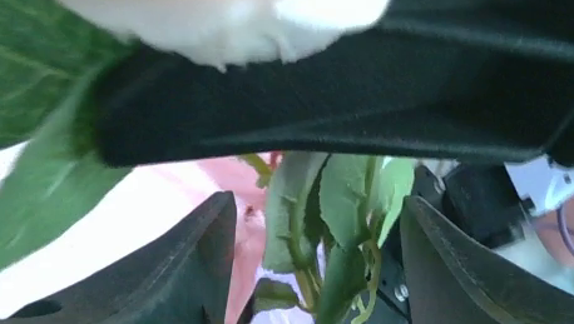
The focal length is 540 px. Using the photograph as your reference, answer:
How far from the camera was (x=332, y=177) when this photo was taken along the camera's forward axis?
0.11 meters

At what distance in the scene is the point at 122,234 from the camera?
15.43 inches

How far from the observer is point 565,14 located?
89 mm

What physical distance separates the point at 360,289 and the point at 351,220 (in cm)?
1.8

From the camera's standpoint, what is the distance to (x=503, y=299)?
0.253ft

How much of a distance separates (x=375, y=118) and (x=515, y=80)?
0.03 metres

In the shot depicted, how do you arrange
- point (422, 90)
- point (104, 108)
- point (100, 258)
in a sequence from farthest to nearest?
point (100, 258), point (422, 90), point (104, 108)

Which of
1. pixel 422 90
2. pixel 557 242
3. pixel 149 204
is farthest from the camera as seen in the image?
pixel 557 242

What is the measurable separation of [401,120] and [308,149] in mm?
18

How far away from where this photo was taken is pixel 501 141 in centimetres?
10.0

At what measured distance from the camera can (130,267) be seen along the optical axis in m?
0.09

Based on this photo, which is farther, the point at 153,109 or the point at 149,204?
the point at 149,204

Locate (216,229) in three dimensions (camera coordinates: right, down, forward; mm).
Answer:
(-17, 16, 135)

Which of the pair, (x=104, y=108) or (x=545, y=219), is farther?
(x=545, y=219)

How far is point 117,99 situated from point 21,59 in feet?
0.04

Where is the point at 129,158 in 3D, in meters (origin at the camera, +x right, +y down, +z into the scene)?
(-0.022, -0.001, 0.078)

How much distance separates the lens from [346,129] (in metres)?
0.09

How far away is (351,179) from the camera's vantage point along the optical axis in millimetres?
116

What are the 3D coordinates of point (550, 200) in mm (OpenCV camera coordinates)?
(232, 34, 457)

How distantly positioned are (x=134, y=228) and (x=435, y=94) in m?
0.34

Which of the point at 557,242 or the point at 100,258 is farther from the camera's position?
the point at 557,242

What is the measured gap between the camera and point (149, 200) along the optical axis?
414 mm
